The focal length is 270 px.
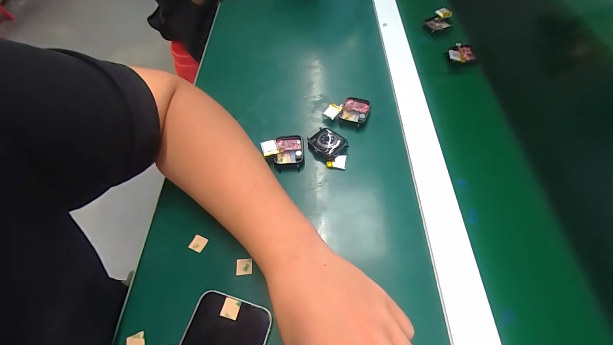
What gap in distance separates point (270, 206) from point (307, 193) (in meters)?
0.082

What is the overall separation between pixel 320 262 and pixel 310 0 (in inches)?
21.20

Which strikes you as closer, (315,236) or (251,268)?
(315,236)

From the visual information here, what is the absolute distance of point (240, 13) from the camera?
1.892ft

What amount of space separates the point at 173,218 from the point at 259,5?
460 mm

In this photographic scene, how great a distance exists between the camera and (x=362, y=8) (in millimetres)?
548

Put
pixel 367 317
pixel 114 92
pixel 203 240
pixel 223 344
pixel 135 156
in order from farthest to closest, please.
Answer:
1. pixel 223 344
2. pixel 203 240
3. pixel 135 156
4. pixel 114 92
5. pixel 367 317

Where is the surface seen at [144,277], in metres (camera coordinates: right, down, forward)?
(-0.165, 0.107, 0.277)

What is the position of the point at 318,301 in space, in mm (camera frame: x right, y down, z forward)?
(8, 91, 190)

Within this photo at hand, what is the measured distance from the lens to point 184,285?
266 millimetres

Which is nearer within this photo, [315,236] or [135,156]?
[315,236]

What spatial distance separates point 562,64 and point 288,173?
1.232m

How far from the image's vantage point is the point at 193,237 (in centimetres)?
28.9

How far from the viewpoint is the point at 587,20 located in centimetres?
84.8

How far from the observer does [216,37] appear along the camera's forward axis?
66.4 cm

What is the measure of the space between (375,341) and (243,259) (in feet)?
0.488

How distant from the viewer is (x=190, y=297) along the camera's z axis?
26.0cm

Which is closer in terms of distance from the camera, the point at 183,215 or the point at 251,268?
the point at 251,268

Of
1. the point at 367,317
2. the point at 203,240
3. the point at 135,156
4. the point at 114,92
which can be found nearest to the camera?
the point at 367,317

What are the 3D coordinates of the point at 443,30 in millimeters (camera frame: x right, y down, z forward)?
(222, -231, 441)

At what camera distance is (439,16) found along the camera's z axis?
456 millimetres

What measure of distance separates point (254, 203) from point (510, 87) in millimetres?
1465

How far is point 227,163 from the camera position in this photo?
0.859ft
